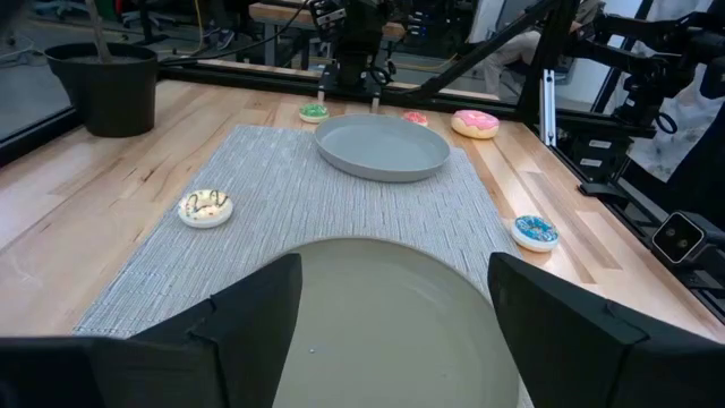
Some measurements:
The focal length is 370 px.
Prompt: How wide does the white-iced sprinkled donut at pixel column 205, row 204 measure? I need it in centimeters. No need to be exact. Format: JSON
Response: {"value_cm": 5}

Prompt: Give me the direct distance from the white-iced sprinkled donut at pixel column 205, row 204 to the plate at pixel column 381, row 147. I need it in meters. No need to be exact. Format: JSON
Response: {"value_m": 0.28}

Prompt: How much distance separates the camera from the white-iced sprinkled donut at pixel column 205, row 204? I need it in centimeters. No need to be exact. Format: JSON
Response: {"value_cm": 35}

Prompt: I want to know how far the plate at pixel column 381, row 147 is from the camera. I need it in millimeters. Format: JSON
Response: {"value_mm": 553}

